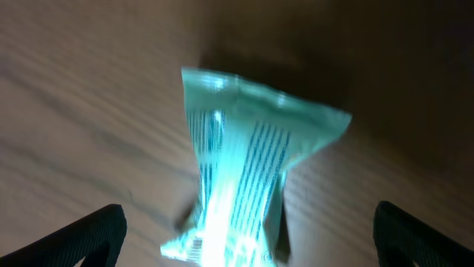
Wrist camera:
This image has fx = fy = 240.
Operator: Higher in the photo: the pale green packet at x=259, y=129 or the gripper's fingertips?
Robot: The pale green packet at x=259, y=129.
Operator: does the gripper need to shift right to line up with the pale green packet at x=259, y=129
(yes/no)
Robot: Yes.
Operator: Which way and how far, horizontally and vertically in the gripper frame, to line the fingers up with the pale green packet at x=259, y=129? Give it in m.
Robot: Right by 0.011m / up by 0.023m.
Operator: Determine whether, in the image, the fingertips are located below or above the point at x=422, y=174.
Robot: Below.
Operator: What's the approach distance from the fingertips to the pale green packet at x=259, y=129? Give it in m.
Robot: About 0.034m.
